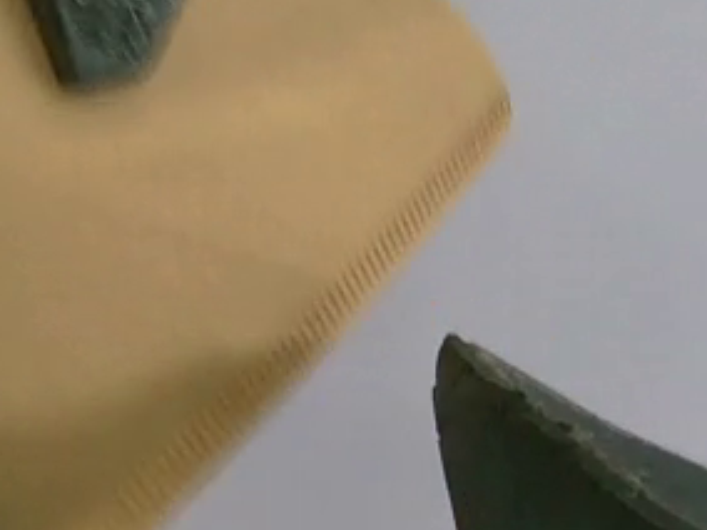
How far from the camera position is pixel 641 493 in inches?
3.74

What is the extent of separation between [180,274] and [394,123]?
1.81 inches

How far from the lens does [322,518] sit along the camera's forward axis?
27.73 inches

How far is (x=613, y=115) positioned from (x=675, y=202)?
6.8 cm

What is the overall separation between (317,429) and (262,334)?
578mm

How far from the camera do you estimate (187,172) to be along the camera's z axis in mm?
136

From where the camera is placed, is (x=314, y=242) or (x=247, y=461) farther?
(x=247, y=461)

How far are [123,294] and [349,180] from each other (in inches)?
1.61

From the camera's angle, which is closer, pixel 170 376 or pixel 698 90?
pixel 170 376

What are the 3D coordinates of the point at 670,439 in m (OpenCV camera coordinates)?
(0.201, 0.111, 0.671)

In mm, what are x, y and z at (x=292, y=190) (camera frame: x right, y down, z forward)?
(-9, -11, 144)

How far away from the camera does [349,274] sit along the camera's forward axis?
0.474ft

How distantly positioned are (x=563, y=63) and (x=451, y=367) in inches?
22.03

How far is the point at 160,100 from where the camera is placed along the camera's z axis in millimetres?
136

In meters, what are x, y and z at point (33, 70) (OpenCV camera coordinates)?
(-0.043, -0.026, 0.125)

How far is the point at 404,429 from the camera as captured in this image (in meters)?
0.696

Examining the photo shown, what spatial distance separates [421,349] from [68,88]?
576mm

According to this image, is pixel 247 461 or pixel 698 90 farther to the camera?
pixel 247 461

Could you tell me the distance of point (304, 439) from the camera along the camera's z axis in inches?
27.71

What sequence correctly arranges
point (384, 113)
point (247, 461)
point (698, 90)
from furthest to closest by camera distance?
point (247, 461), point (698, 90), point (384, 113)

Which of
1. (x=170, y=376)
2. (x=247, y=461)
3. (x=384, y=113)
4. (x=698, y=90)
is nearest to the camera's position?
(x=170, y=376)

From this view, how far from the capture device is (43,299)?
0.122 metres

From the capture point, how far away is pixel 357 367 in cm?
69.8
